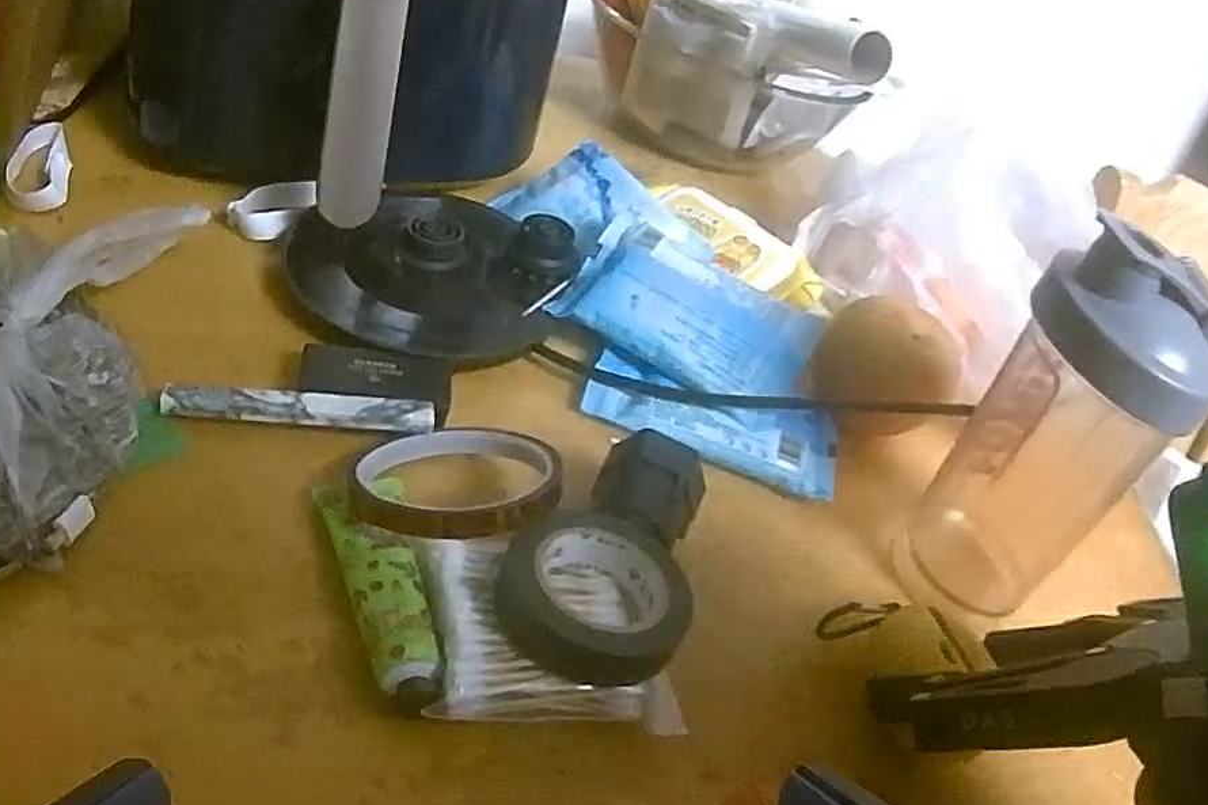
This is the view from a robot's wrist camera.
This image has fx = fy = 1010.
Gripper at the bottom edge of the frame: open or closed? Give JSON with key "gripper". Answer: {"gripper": "open"}
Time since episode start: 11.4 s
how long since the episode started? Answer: 11.4 s
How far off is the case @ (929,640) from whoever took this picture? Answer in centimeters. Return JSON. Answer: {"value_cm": 35.6}
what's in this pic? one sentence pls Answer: A cluttered wooden-looking table with rolls of tape, a pack of cotton swabs, a green tube, blue packets, a clear shaker bottle, plastic bags and a round black stand base.
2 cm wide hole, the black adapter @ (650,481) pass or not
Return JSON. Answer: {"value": false}
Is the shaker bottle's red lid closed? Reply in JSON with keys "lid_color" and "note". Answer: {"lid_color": "grey", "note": "The shaker bottle's lid is grey, not red, and its flip cap looks closed."}
